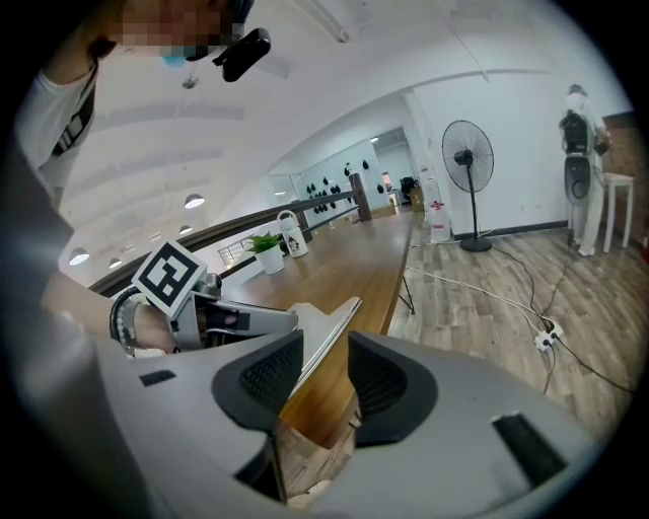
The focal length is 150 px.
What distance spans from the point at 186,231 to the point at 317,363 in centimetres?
728.9

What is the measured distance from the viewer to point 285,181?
14.982 ft

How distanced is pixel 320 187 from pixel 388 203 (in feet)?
7.17

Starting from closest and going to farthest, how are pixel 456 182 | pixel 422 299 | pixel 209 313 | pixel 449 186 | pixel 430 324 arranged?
pixel 209 313 → pixel 430 324 → pixel 422 299 → pixel 456 182 → pixel 449 186

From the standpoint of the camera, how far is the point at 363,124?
2932 millimetres

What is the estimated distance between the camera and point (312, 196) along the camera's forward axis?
4.94m

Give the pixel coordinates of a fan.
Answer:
[465,163]

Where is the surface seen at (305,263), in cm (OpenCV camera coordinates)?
(-7.8, 3.0, 58.2)

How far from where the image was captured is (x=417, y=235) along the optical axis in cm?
249.4

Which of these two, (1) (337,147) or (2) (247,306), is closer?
(2) (247,306)

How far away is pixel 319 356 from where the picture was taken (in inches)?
6.78

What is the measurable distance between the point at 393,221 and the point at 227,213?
5.53 m

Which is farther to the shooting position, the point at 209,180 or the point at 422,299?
the point at 209,180

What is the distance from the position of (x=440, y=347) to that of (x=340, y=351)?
37.37 inches

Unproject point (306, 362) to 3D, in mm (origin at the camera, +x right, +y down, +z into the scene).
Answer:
(-24, 132, 164)

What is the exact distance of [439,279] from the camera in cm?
125.6

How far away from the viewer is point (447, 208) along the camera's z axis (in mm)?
1899

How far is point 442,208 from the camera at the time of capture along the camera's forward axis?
1814 millimetres
